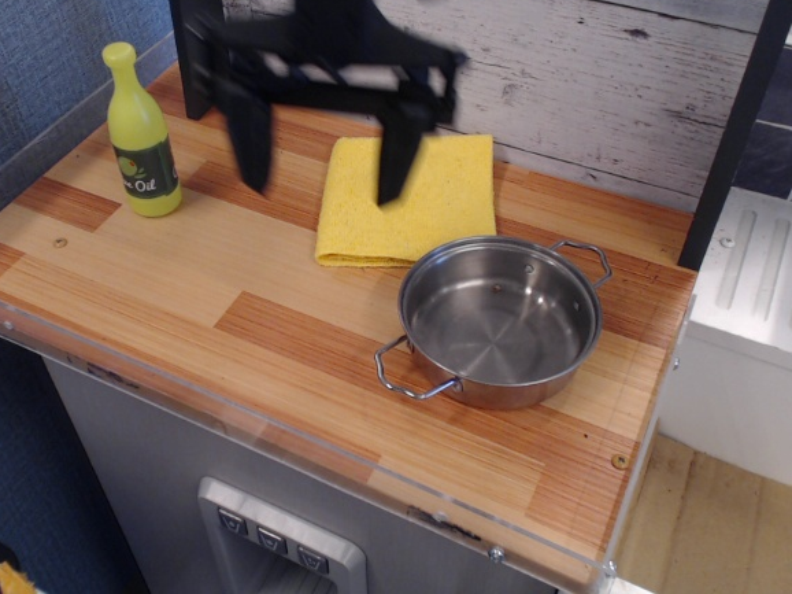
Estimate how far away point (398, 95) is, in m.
0.33
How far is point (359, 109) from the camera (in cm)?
32.7
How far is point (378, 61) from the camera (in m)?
0.31
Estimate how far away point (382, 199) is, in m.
0.35
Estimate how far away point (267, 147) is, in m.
0.36
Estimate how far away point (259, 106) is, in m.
0.32
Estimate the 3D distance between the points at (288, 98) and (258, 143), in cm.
2.2
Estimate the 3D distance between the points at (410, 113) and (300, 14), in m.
0.06
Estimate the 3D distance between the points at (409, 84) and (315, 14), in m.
0.05
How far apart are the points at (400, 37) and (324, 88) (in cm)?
3.5
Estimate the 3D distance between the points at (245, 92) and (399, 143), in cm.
6.2
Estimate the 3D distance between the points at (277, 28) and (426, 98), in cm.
6.3
